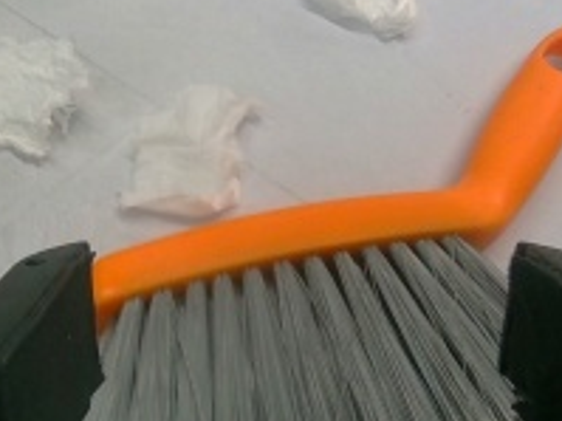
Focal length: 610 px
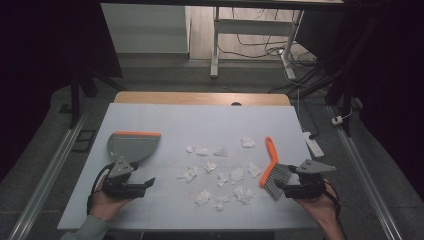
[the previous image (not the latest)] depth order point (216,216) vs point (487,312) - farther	point (216,216)
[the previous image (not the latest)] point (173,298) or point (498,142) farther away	point (498,142)
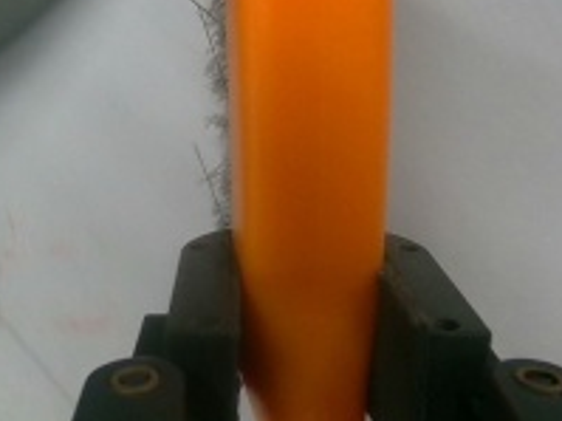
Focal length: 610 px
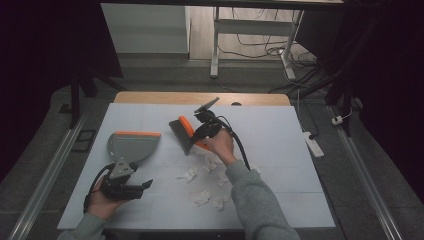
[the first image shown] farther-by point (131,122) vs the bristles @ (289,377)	71 mm
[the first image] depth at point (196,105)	204 mm
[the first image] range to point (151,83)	218 mm
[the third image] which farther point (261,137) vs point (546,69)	point (546,69)
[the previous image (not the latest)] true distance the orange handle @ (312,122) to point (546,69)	75 mm
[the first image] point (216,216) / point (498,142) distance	91 mm
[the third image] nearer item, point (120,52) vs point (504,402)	point (504,402)
